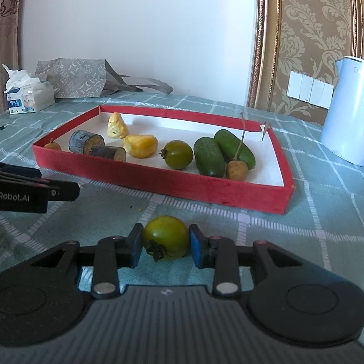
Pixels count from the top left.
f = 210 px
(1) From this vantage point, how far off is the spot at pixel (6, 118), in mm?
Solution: 415 millimeters
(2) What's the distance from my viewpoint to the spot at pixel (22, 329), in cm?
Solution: 3.0 centimeters
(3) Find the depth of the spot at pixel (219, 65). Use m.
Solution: 0.686 meters
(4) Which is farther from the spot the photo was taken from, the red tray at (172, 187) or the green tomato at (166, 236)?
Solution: the red tray
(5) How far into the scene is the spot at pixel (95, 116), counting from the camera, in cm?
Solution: 35.8 centimeters
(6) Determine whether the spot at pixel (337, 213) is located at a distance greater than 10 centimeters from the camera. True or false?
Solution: true
